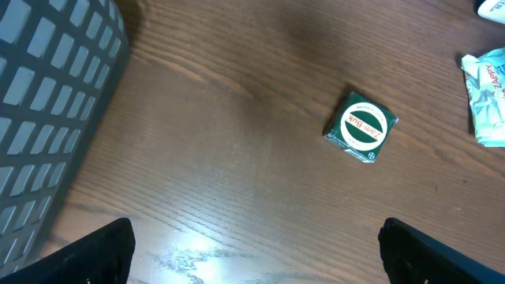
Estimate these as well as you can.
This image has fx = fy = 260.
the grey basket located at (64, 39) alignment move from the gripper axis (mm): 143 left / 58 up
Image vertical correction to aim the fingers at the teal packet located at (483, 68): up
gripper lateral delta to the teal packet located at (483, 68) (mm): 284 right
